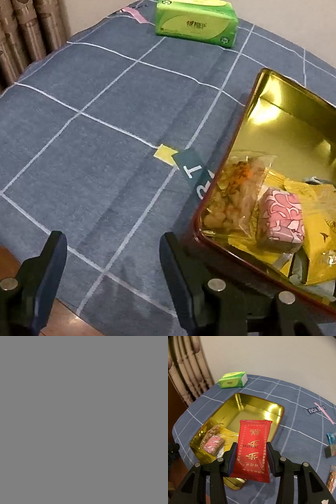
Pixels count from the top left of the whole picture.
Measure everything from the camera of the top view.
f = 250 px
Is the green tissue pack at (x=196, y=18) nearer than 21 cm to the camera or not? Nope
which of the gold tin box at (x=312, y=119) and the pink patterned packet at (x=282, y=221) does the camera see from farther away The gold tin box
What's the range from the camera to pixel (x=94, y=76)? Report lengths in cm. Approximately 30 cm
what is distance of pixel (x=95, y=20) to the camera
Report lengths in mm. Approximately 653 mm
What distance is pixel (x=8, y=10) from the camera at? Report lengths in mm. Approximately 491 mm
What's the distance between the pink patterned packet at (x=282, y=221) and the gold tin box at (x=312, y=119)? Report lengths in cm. Approximately 20 cm
